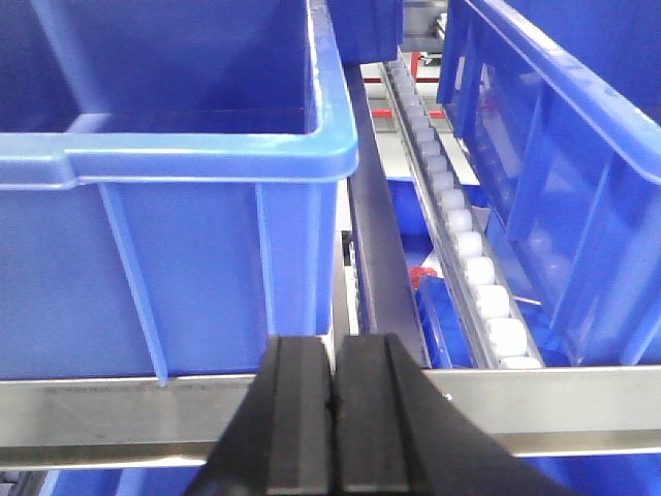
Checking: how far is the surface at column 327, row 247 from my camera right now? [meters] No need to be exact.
0.26 m
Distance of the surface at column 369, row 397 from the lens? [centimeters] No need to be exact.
9 cm
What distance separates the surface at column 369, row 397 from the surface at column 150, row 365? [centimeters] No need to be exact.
25 cm
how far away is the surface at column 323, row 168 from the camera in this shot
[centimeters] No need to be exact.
21 cm
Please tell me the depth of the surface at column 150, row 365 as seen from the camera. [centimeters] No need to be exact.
30 cm
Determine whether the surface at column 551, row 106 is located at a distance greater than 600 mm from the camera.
no
